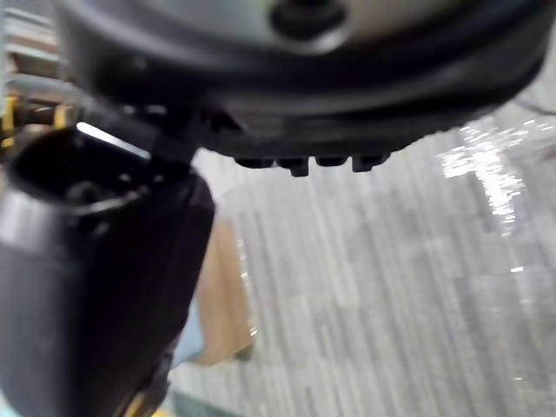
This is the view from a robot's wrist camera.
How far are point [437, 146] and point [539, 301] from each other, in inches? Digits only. 14.7
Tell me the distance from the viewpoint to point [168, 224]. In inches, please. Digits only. 2.3
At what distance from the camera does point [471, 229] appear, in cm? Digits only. 57.3
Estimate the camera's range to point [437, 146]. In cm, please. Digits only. 60.3
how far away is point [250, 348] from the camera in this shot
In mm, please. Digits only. 1202
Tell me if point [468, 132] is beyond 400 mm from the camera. yep
